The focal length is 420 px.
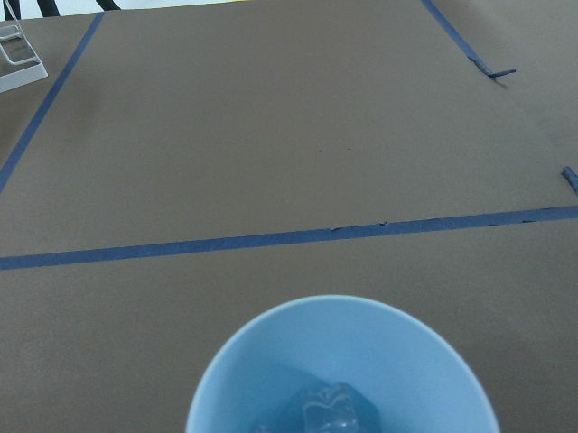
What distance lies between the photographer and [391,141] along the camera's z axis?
31.9 cm

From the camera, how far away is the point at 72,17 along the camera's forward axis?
0.517 metres

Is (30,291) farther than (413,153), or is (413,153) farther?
(413,153)

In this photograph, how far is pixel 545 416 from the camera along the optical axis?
0.597 feet

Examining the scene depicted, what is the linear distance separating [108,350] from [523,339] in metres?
0.207

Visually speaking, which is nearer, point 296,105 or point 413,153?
point 413,153

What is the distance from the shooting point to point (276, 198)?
28.3cm

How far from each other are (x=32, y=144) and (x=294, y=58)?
0.811 ft

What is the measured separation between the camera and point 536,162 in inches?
11.59

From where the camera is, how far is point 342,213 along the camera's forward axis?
270 mm

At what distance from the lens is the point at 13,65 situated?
1.410ft

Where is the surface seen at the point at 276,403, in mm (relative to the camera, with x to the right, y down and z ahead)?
(-5, 76, 173)

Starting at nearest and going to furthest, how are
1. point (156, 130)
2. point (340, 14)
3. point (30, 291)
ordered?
point (30, 291) < point (156, 130) < point (340, 14)

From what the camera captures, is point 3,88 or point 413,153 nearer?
point 413,153

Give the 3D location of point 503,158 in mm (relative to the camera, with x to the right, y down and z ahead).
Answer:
(152, -43, 299)

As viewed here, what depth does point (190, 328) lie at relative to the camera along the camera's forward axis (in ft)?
0.720

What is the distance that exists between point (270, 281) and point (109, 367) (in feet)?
0.301

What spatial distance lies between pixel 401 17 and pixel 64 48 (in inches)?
14.68

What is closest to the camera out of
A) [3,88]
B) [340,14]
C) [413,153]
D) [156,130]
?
[413,153]

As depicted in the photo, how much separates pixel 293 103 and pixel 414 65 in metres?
0.128

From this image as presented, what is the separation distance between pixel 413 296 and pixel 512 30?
1.175 ft

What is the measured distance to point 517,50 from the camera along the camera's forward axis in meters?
0.405

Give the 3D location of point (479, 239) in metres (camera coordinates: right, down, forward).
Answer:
(0.113, 0.012, 0.250)
